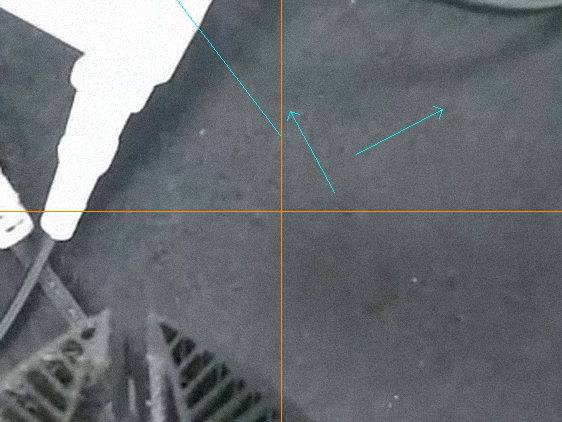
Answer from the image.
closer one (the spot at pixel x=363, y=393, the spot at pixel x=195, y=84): The spot at pixel x=195, y=84.
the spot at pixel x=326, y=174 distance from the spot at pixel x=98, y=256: 56 millimeters.
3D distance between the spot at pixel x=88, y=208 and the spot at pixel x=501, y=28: 99 millimeters.
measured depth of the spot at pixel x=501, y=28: 172 millimeters.
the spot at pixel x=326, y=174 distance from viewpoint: 174 millimeters.
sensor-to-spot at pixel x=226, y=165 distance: 168 millimeters.
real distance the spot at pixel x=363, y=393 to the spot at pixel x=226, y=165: 71 millimeters.
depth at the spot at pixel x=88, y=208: 165 millimeters.
